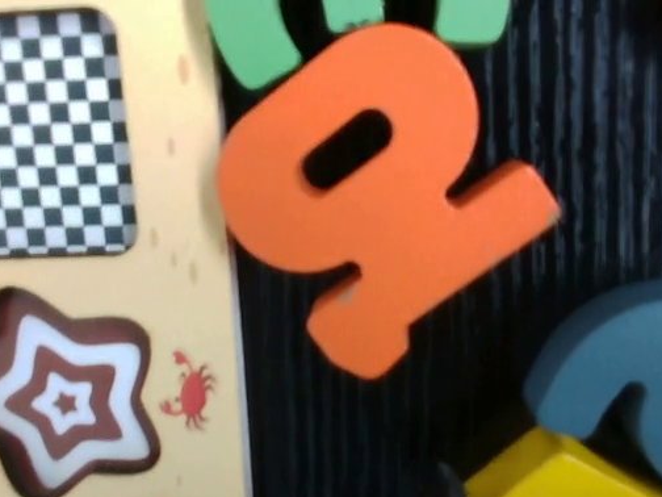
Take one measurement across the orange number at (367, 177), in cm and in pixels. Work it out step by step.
Actual size ≈ 3.6 cm
Opposite edges: (288, 81), (460, 289)
Size in the image = √((460 - 288)² + (289 - 81)²) = 270 px
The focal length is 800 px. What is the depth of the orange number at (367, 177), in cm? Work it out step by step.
Depth = focal length × actual size / size in the image = 800 × 3.6 / 270 = 10.7 cm
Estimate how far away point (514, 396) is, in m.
0.12
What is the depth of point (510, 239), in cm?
10.8
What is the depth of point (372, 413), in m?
0.12
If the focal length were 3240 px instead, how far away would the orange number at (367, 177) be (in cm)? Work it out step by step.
Depth = focal length × actual size / size in the image = 3240 × 3.6 / 270 = 43.2 cm
